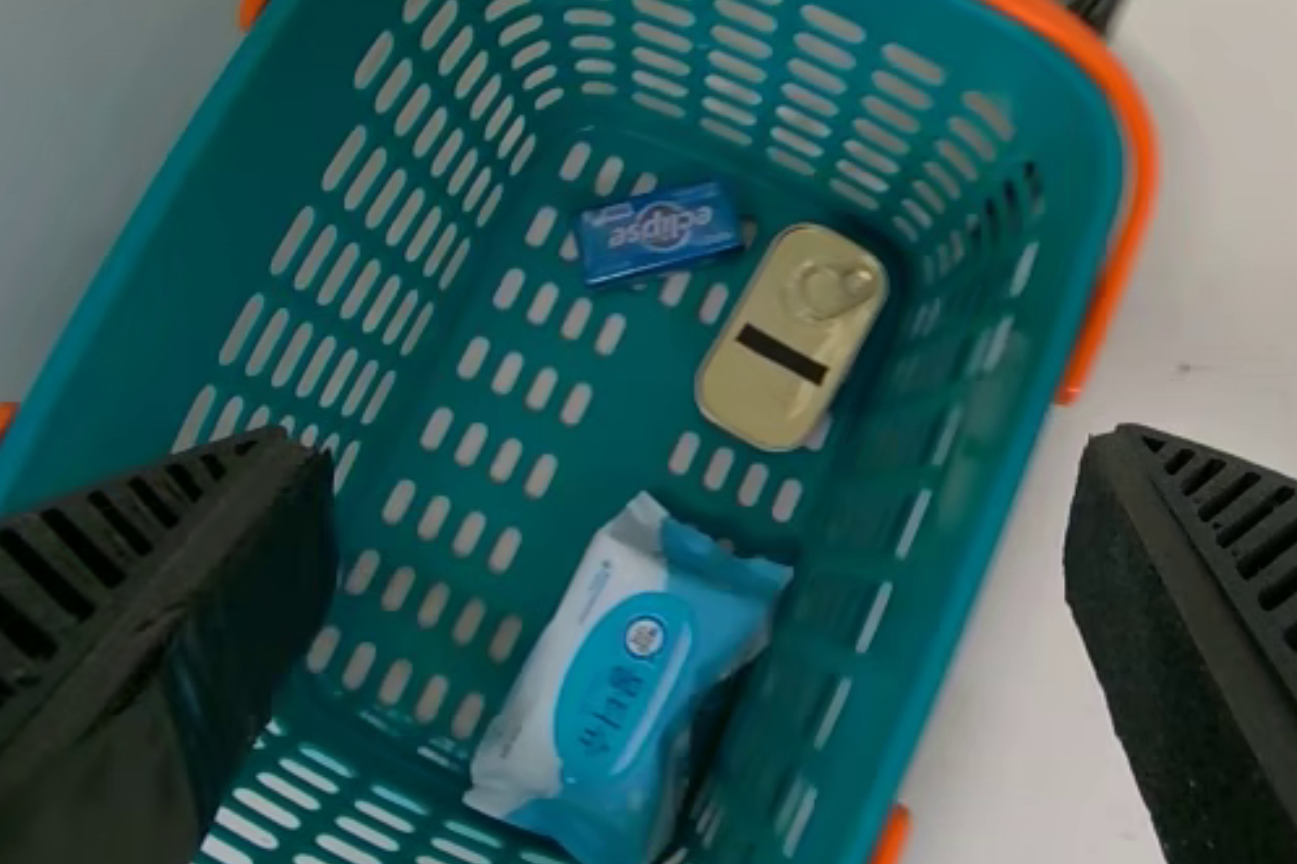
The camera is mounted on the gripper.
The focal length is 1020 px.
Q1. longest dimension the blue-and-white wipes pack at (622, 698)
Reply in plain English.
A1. The estimate for the length of the blue-and-white wipes pack at (622, 698) is 140 mm.

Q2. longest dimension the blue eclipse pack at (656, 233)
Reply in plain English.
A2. The estimate for the length of the blue eclipse pack at (656, 233) is 76 mm.

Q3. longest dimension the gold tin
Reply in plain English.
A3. The estimate for the length of the gold tin is 103 mm.

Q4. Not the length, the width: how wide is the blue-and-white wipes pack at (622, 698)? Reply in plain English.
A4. Side to side, the width of the blue-and-white wipes pack at (622, 698) is about 72 mm.

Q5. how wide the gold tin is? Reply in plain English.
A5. The gold tin is approximately 57 mm in width.

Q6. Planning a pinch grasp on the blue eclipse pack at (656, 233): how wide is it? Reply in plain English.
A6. Width-wise, the blue eclipse pack at (656, 233) comes in at 38 mm.

